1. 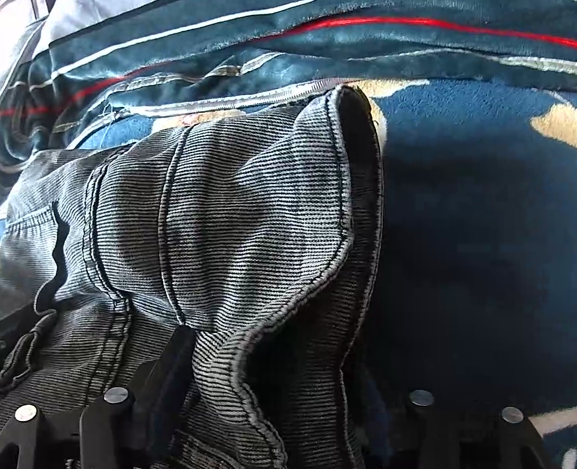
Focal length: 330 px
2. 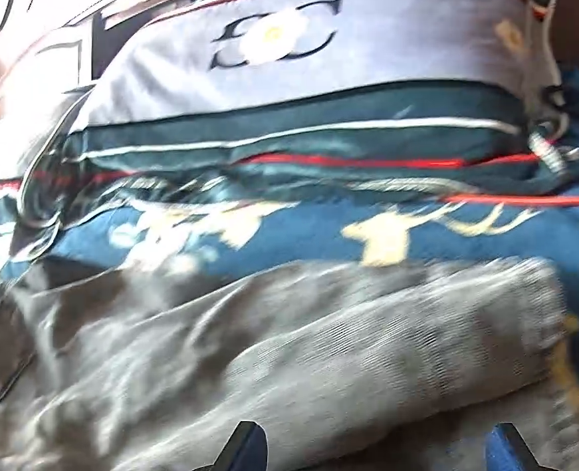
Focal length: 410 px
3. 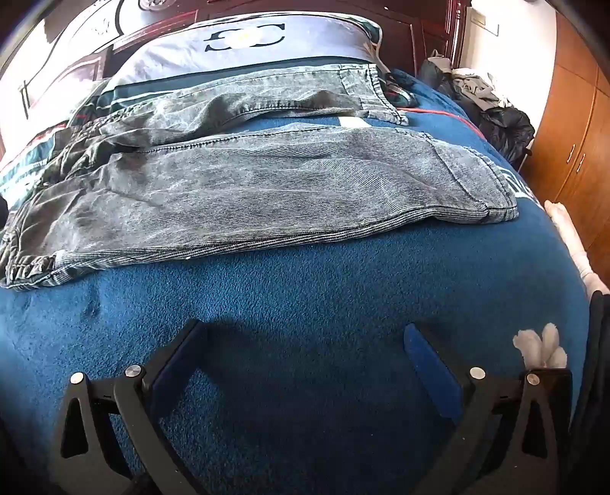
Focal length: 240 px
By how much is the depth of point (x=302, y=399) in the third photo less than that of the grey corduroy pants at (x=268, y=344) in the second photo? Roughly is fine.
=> 15 centimeters
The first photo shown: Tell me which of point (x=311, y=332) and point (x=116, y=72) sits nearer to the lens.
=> Point (x=311, y=332)
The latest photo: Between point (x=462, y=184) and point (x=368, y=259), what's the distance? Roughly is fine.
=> 13 centimeters
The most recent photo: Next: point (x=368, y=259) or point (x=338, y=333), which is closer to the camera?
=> Point (x=338, y=333)
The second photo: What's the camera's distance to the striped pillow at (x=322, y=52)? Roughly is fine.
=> 43 centimeters
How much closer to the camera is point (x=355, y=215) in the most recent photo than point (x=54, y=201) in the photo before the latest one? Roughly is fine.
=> 41 centimeters
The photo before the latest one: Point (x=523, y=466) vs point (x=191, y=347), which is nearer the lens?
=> Point (x=523, y=466)
